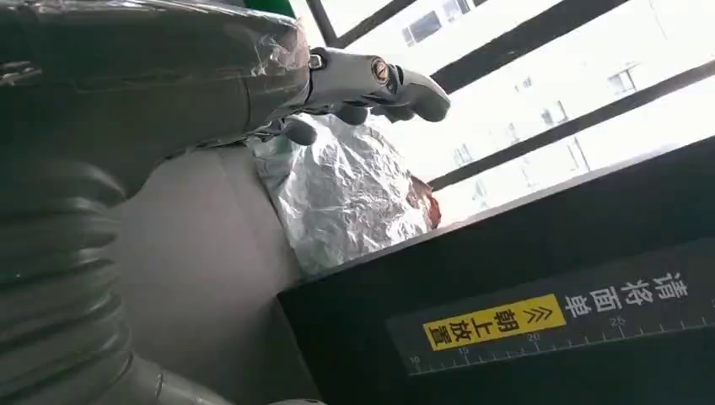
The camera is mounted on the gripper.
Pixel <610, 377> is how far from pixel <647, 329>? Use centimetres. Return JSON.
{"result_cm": 3.8}
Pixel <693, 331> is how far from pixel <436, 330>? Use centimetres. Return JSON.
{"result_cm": 14.7}
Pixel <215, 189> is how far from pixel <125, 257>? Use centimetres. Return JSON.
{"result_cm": 10.3}
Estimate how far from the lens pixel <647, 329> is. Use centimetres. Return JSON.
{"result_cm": 21.2}
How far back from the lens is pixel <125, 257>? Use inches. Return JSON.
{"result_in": 8.8}
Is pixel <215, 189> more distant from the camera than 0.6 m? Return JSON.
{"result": false}
